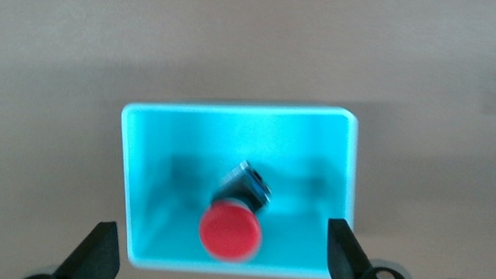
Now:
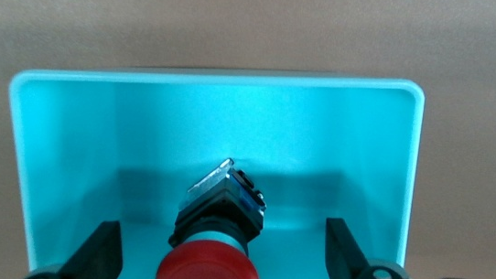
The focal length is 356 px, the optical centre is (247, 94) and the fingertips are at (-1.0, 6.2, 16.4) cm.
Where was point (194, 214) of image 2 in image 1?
[223, 195]
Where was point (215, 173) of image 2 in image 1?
[236, 169]
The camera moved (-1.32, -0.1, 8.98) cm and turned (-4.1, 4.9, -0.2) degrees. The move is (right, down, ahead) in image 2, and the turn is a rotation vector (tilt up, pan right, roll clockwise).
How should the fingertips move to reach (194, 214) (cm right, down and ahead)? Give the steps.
Same point in image 1: (223, 195)
Lens distortion: small
With the camera's turn undone = (223, 195) rotated by (4.1, -4.9, 0.2) degrees = (193, 169)
Disparity in y = 169 - 214 = -45 px
Pixels from centre = 169 - 94 = 75 px
Depth = (focal length * move down - pixels from centre * move ahead) / disparity = (356 * (-0.1) - 75 * 8.98) / (-45) = (-35.6 - 673.5) / (-45) = -709.1 / (-45) = 15.8 cm
Right of the camera = (x - centre x) * depth / focal length = (194 - 247) * 15.8 / 356 = -2.4 cm
Down from the camera = (y - centre y) * depth / focal length = (214 - 94) * 15.8 / 356 = 5.3 cm
From the fingertips = (right, down, depth) - fingertips = (-2.4, 5.3, 15.8) - (-1.0, 6.2, 16.4) = (-1.4, -0.9, -0.6) cm
Between the fingers? yes
